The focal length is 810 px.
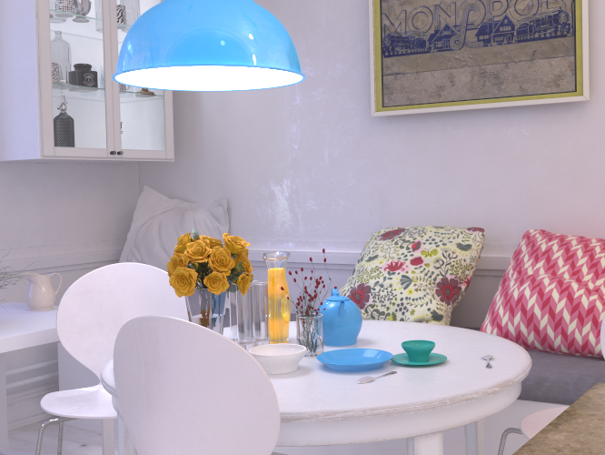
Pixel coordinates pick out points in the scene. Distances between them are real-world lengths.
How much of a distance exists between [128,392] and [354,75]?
7.72 ft

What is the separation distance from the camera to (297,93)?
12.8ft

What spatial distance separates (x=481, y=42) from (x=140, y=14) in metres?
1.73

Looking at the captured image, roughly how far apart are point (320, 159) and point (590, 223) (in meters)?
1.31

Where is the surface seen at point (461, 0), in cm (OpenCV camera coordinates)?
(66, -95, 333)

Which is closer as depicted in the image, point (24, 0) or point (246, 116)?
point (24, 0)

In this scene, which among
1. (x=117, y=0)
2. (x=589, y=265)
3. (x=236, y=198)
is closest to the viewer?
(x=589, y=265)

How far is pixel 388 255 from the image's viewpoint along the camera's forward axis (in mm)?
3268

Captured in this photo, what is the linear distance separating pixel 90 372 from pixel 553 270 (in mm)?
2126

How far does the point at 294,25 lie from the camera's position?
3.90 m

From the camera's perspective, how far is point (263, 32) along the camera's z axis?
2.23 metres

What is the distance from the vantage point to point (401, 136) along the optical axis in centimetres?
360

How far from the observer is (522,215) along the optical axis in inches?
130

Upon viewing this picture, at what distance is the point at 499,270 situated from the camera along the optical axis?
11.0 feet

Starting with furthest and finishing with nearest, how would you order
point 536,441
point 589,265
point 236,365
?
1. point 589,265
2. point 236,365
3. point 536,441

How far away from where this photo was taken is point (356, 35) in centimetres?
370

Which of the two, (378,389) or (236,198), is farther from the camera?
(236,198)

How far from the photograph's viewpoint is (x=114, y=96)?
388cm

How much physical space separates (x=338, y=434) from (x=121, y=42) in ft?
9.07

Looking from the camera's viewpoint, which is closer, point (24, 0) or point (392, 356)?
point (392, 356)

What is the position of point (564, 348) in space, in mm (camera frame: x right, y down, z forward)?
(900, 414, 2728)

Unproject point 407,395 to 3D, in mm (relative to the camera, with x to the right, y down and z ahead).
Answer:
(228, 364, 1746)

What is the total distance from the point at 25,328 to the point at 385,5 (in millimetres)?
1995
